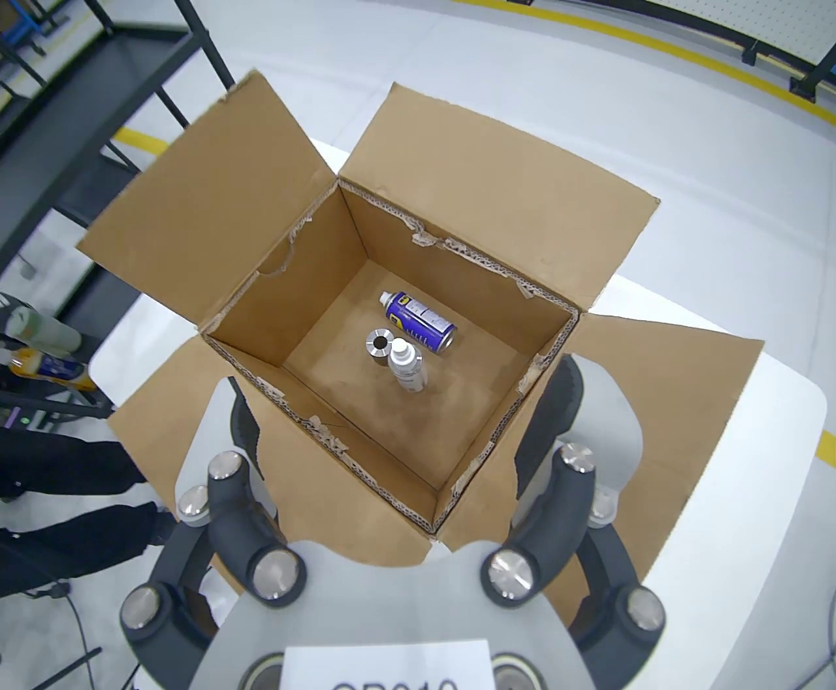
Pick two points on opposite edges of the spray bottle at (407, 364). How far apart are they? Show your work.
True span ≈ 3.6 cm
Edges: (391, 370), (423, 360)
Span in the image = √((423 - 391)² + (370 - 360)²) = 34 px
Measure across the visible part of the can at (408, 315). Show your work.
True span ≈ 11.8 cm
Edges: (380, 296), (450, 343)
Span in the image = √((450 - 380)² + (343 - 296)²) = 84 px
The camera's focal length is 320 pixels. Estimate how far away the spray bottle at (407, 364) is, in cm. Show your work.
Depth = focal length · true span / span in the image = 320 · 3.6 / 34 = 33.9 cm
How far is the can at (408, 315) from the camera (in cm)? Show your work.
Depth = focal length · true span / span in the image = 320 · 11.8 / 84 = 45.0 cm
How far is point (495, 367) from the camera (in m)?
0.428
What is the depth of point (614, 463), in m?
0.076
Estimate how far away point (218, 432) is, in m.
0.090
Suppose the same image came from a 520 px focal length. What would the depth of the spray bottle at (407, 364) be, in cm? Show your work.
Depth = focal length · true span / span in the image = 520 · 3.6 / 34 = 55.1 cm
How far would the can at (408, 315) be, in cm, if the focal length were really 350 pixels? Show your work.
Depth = focal length · true span / span in the image = 350 · 11.8 / 84 = 49.2 cm
